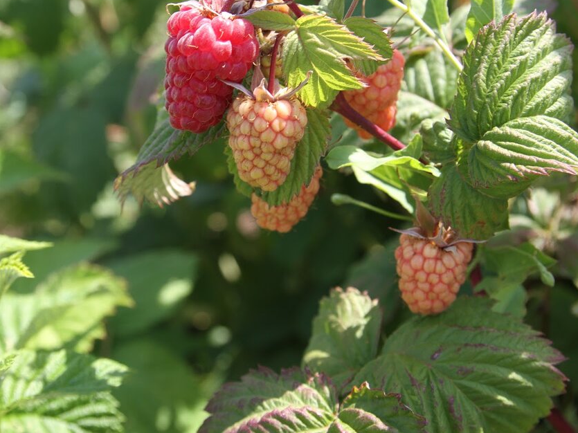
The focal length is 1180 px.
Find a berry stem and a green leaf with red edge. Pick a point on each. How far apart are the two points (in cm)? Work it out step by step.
Berry stem: pixel (425, 29), depth ≈ 26.7 cm
Green leaf with red edge: pixel (518, 109), depth ≈ 25.5 cm
Difference across the image ≈ 2.6 cm
Depth difference = 26.7 − 25.5 = 1.2 cm
Straight-line distance = √(difference across the image² + depth difference²) = √(2.6² + 1.2²) = 2.9 cm
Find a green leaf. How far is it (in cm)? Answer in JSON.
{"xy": [527, 158], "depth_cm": 24.4}
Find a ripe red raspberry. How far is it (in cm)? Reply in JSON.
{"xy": [205, 63], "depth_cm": 23.7}
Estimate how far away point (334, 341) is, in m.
0.293
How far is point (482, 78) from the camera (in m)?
0.253
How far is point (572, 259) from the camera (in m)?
0.317
